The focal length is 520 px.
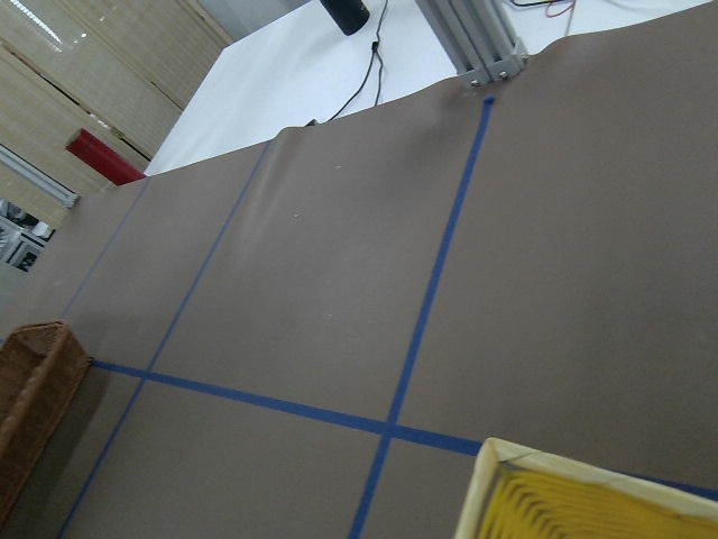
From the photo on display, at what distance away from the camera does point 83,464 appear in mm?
644

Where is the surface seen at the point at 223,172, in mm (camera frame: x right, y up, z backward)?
(-227, 160, -868)

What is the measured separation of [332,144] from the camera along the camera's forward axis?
69.4 centimetres

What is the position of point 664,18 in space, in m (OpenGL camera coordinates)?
(0.271, 0.221, -0.456)

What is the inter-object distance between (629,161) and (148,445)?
22.04 inches

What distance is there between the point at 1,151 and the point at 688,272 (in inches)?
55.57

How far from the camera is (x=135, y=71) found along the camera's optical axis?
197.2 cm

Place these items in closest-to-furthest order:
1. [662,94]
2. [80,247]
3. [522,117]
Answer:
[662,94] < [522,117] < [80,247]

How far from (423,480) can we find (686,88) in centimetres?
36.2

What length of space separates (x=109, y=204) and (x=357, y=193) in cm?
79.1

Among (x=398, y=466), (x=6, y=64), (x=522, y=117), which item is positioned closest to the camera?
(x=398, y=466)

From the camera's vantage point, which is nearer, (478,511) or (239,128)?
(478,511)

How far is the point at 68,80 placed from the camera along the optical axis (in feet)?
5.650

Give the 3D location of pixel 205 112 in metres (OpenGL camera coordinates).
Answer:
(-0.424, 0.428, -1.430)

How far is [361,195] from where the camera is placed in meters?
0.592

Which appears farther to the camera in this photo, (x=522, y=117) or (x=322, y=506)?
(x=522, y=117)

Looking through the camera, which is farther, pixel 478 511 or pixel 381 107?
pixel 381 107

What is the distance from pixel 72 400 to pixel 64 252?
1.800 ft

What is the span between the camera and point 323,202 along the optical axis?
632mm

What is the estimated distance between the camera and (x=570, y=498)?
259mm

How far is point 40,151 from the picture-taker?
5.548 ft

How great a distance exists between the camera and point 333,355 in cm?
48.3

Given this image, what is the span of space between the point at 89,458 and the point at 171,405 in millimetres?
149
